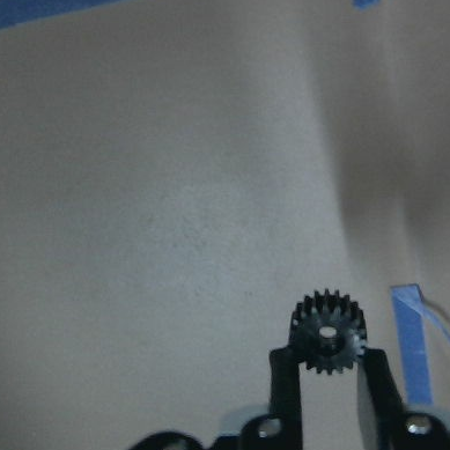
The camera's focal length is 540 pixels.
the small toothed gear near column 327, row 334 grasp width = 23 millimeters
